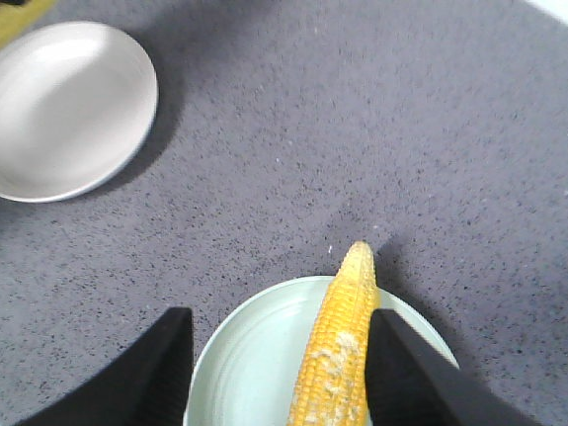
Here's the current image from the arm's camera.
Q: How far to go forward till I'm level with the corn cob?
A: approximately 140 millimeters
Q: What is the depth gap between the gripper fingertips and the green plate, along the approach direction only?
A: approximately 197 millimeters
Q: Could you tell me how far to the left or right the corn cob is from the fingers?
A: right by 29 millimeters
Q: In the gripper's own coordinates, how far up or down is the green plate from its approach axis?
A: down by 161 millimeters
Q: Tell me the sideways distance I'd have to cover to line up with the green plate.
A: left by 25 millimeters
